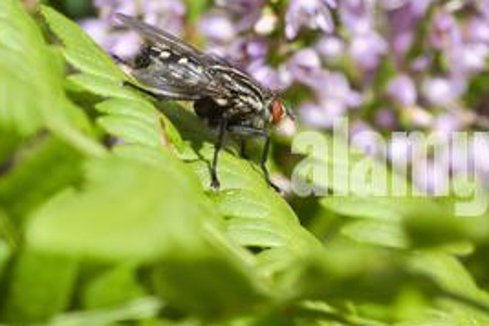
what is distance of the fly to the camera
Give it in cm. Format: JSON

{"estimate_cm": 11.7}

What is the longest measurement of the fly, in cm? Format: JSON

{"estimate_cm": 1.4}

